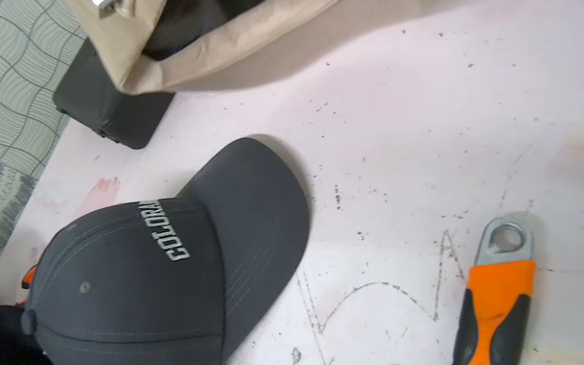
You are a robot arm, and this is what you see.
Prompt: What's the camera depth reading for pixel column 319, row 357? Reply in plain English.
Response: 0.240 m.

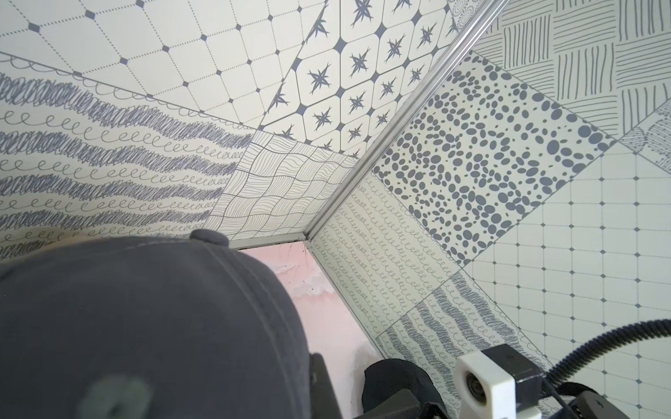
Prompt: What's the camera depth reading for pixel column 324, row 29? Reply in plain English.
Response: 0.414 m.

